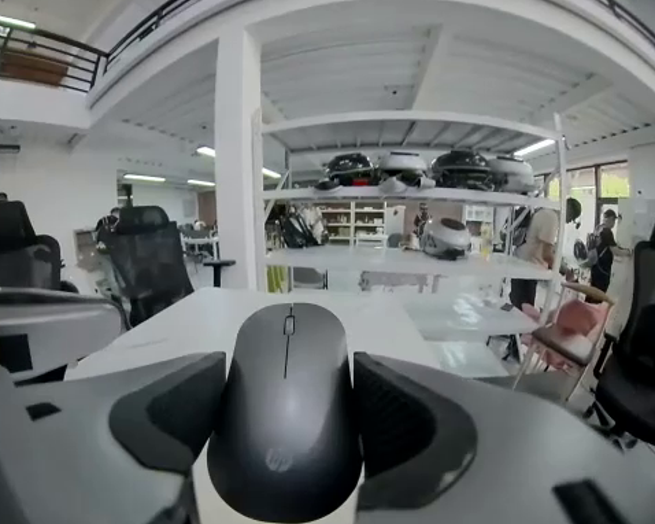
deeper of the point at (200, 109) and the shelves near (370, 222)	the shelves near (370, 222)
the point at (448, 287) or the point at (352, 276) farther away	the point at (352, 276)
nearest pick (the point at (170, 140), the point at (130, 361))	the point at (130, 361)
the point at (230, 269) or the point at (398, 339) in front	the point at (398, 339)
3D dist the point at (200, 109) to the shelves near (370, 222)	442 cm
